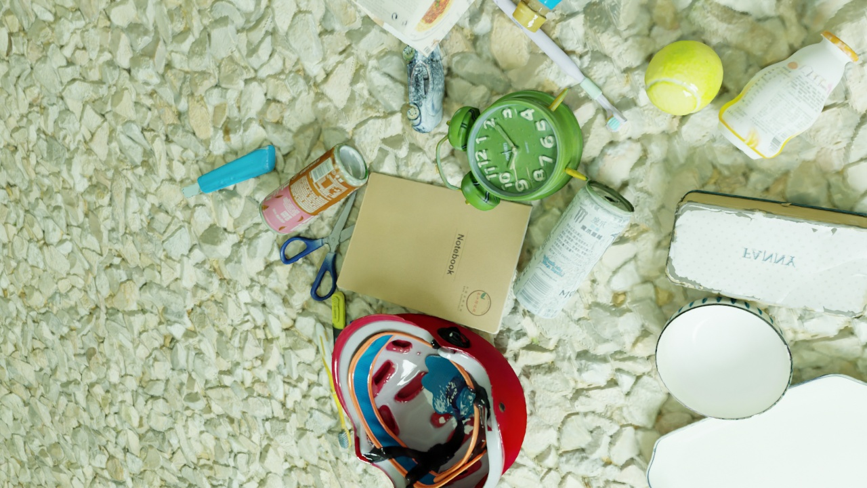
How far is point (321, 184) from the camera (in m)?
0.745
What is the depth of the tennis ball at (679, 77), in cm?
55.7
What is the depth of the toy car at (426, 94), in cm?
67.6
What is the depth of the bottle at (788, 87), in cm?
52.7
